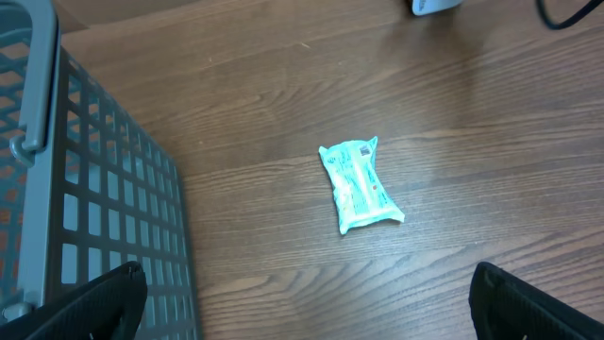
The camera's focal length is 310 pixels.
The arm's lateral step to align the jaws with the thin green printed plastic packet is 0.080 meters right.
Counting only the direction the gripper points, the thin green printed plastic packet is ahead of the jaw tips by 0.261 meters.
